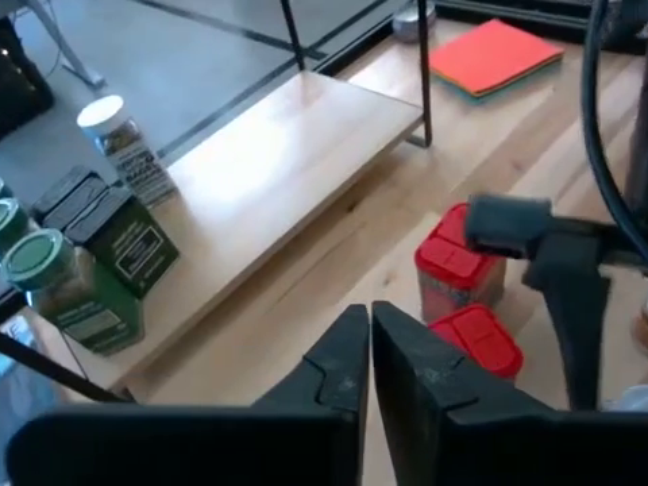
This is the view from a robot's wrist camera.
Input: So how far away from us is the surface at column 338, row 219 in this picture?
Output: Looks like 45.1 centimeters.
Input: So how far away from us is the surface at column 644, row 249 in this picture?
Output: Looks like 16.2 centimeters.
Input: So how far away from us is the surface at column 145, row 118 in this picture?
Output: Looks like 244.9 centimeters.
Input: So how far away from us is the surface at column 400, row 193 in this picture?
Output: Looks like 45.3 centimeters.
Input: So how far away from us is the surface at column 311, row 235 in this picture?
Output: Looks like 44.5 centimeters.
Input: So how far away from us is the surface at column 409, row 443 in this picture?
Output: Looks like 7.2 centimeters.
